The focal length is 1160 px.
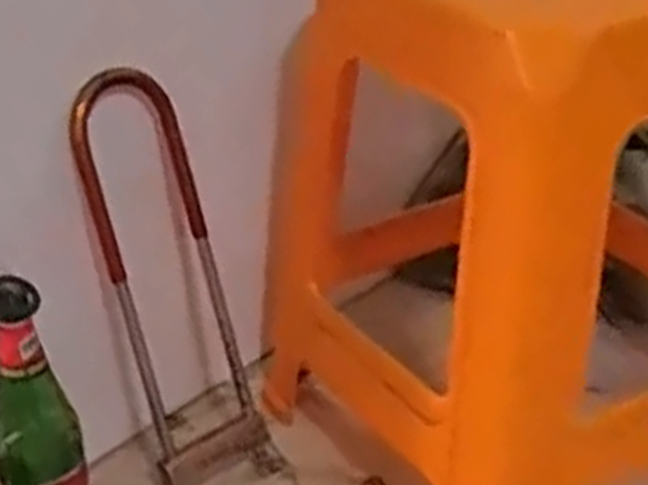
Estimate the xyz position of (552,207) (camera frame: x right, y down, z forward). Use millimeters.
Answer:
(153, -23, 797)

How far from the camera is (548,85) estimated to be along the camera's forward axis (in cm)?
75.0

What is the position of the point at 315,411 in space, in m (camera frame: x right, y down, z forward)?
(-0.008, 0.158, 1.076)

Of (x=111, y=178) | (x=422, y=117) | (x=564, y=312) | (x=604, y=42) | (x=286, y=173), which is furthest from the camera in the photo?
(x=422, y=117)

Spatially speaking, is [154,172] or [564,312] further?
[154,172]

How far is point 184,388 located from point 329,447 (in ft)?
0.73

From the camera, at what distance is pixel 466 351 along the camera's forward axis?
0.84m

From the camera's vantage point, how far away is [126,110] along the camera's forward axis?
992mm

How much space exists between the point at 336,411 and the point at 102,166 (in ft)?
1.00

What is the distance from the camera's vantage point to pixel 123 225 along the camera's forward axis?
106.1 cm

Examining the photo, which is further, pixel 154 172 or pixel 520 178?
pixel 154 172

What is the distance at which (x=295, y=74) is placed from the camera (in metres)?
1.08

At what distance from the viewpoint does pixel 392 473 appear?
104.2cm

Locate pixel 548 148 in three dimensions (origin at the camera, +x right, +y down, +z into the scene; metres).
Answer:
(0.145, -0.061, 0.770)

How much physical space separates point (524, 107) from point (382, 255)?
43.0cm

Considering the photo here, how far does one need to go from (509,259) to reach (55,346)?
408mm

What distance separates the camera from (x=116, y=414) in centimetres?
105.1

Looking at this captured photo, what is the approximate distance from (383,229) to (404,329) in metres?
0.11

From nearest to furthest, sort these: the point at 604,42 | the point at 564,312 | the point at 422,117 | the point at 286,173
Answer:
the point at 604,42 → the point at 564,312 → the point at 286,173 → the point at 422,117

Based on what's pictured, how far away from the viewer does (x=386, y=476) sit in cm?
104.2

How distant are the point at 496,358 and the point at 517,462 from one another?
94mm

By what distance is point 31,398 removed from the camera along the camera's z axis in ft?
2.83

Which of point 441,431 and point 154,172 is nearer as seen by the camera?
point 441,431
